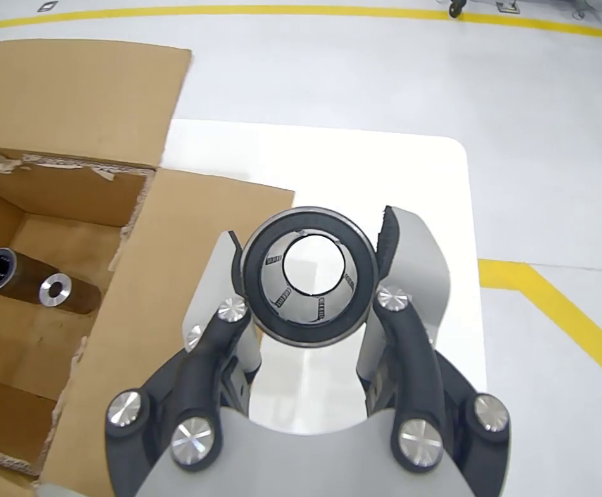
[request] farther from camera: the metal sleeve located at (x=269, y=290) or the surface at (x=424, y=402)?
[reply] The metal sleeve located at (x=269, y=290) is the more distant one.
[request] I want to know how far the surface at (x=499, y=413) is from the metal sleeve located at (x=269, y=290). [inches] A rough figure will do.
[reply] ~3 in
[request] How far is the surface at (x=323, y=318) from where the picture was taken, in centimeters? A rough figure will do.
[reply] 10 cm or so.
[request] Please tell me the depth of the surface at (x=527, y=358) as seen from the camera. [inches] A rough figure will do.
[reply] About 33 in.
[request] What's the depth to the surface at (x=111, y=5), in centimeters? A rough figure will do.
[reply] It's 179 cm away.
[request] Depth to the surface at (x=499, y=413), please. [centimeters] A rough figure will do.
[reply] I'd estimate 7 cm.
